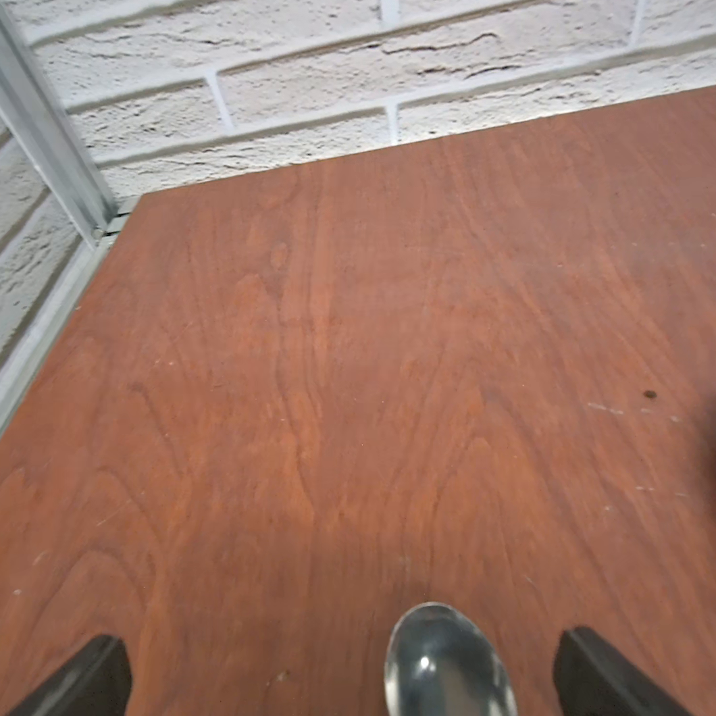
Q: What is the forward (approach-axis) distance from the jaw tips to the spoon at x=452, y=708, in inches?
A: Around 0.3 in forward.
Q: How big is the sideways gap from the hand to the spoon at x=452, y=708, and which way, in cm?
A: 2.7 cm right, roughly.
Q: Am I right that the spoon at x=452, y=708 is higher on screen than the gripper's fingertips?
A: No.
